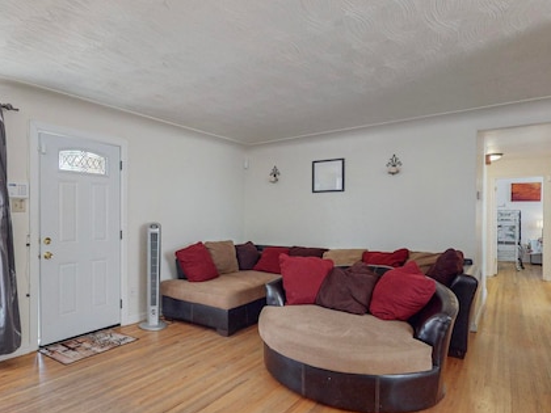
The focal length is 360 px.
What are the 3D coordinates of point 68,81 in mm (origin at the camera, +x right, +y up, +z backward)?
(-1783, 1072, -2895)

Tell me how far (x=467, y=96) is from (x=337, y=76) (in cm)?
147

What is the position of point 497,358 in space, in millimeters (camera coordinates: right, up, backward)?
(1947, -1367, -3480)

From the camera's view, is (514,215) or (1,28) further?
(514,215)

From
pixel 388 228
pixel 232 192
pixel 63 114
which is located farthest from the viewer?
pixel 232 192

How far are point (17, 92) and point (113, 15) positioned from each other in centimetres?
170

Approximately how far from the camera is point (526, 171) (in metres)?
7.97

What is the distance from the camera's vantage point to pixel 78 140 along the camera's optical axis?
11.3 feet

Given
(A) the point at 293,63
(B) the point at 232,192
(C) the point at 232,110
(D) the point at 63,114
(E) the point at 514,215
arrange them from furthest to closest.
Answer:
1. (E) the point at 514,215
2. (B) the point at 232,192
3. (C) the point at 232,110
4. (D) the point at 63,114
5. (A) the point at 293,63

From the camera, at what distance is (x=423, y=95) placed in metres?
3.66

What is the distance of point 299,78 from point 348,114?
1320mm

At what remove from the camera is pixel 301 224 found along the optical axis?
552 cm

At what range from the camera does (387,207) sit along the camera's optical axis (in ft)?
16.2

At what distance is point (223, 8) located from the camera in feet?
6.51

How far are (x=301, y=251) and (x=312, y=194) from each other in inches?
35.7

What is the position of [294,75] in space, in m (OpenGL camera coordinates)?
(0.13, 1.07, -3.01)

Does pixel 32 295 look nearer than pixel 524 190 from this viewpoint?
Yes

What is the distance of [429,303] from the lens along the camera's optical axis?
9.35ft

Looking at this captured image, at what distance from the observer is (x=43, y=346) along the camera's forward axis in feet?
10.2

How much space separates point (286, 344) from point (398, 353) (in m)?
0.73

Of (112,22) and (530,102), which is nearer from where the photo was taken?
(112,22)

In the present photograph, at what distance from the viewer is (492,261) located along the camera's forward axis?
8117 millimetres

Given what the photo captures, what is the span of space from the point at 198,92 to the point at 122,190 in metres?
1.47
